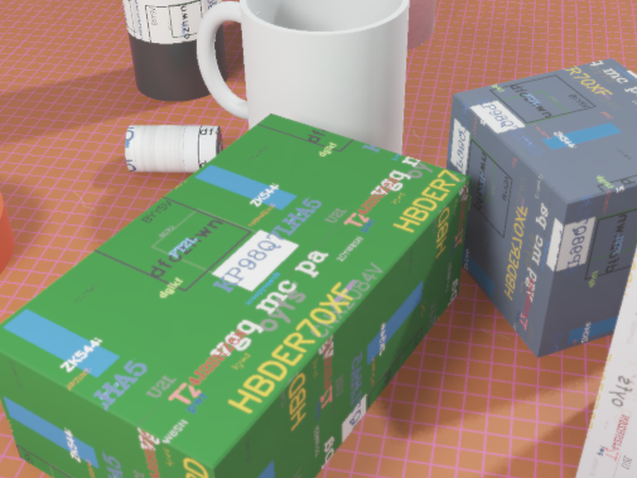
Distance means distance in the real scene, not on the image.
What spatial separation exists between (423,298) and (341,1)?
7.48 inches

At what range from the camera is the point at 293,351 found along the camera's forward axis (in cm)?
30.6

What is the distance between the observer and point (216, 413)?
0.285 metres

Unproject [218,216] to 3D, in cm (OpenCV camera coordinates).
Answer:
(-4.0, -0.9, 36.6)

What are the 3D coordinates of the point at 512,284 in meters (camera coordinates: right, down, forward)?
(0.084, 0.020, 0.397)

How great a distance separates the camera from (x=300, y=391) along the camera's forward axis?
30.6cm

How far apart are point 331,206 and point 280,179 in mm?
29

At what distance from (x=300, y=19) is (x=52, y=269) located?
0.619ft

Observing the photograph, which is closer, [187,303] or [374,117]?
[187,303]

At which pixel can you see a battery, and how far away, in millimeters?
(170, 148), 492 millimeters

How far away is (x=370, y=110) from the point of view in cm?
45.0

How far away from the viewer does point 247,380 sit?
29.6 cm

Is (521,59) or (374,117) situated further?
(521,59)

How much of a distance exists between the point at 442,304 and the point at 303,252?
91mm

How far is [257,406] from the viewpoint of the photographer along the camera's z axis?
28.7cm

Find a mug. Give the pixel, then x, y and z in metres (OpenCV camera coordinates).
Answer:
(318, 64), at (0.000, -0.082, 0.428)

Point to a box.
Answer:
(558, 194)

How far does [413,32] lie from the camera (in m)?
0.615

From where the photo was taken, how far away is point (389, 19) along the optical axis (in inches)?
16.91
